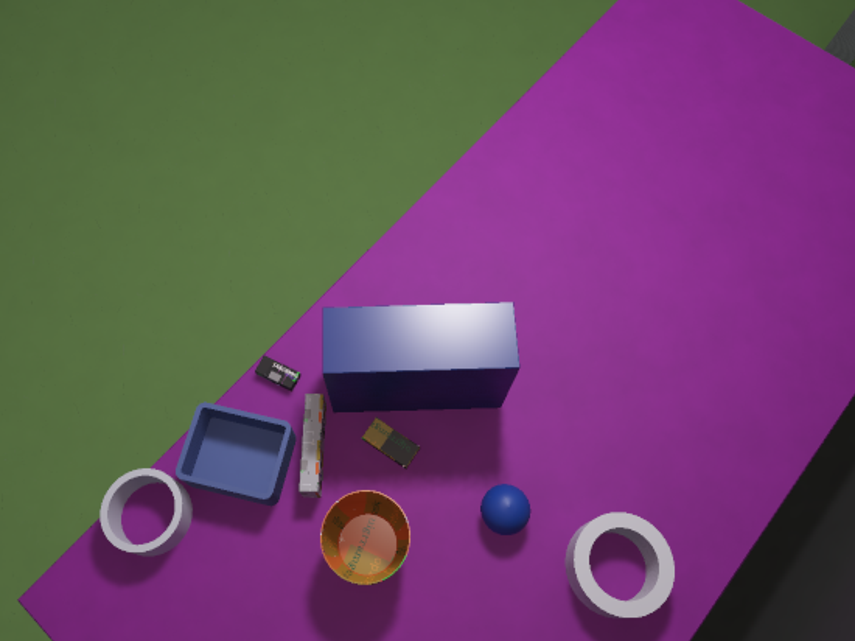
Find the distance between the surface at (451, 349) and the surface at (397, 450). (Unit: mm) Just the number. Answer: 179
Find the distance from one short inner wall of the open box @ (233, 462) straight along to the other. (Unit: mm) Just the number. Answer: 104
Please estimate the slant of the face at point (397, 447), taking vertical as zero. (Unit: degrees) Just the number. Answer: 89
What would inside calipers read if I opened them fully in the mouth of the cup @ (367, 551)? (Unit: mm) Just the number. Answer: 93
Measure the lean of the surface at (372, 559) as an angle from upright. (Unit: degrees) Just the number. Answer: 90
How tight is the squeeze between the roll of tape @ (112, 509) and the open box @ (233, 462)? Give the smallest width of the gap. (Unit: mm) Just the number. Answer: 6
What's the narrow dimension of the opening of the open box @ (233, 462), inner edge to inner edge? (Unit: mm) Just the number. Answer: 80
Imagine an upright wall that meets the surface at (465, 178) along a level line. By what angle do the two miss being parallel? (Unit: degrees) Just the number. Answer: 90
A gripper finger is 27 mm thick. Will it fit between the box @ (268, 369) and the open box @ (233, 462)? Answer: Yep.
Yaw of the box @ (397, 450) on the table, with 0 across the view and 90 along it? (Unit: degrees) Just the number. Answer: 33
